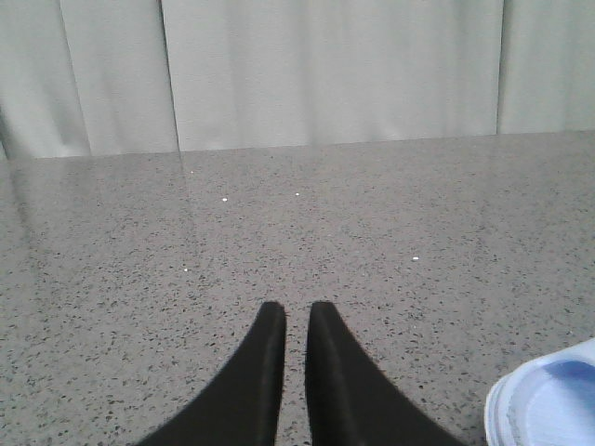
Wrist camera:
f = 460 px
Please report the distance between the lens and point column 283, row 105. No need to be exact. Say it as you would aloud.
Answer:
Sixty centimetres.
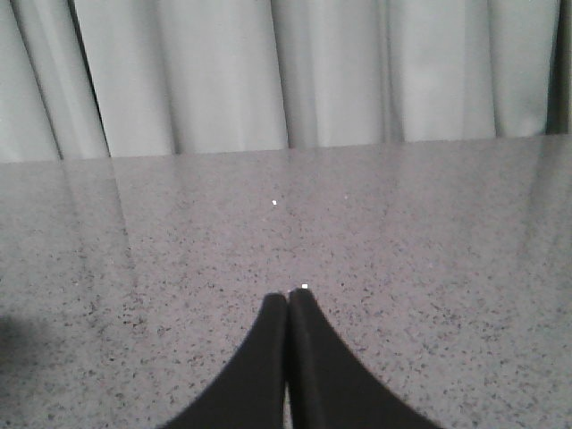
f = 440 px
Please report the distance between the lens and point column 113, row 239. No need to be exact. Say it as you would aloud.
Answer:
Thirty-nine centimetres.
